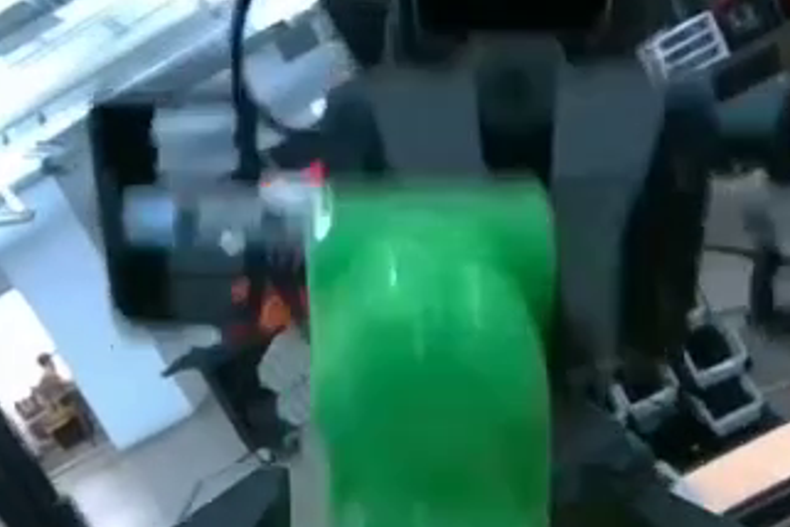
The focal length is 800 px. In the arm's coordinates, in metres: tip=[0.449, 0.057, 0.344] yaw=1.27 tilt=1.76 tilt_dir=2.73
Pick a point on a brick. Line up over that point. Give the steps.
Brick: at (422, 405)
Where the gripper would land: (430, 497)
Gap right in the image ~ 0.005 m
Gap up in the image ~ -0.016 m (measured parallel to the ground, though from here the point appears above the landing spot)
Image right, in the arm's axes = (cos(yaw), sin(yaw)) = (cos(1.27), sin(1.27)) = (0.296, 0.955)
Image up, in the arm's axes = (-sin(yaw), cos(yaw)) = (-0.955, 0.296)
Move = gap right * image right + gap up * image up = 0.005 * (0.296, 0.955) + (-0.016) * (-0.955, 0.296) = (0.017, 0.000) m
Goal = tip + move = (0.449, 0.057) + (0.017, 0.000) = (0.466, 0.057) m
Length of the move = sqrt(0.017**2 + 0.000**2) = 0.017 m
Lined up already (within 0.02 m)? 0.017 < 0.02, so yes
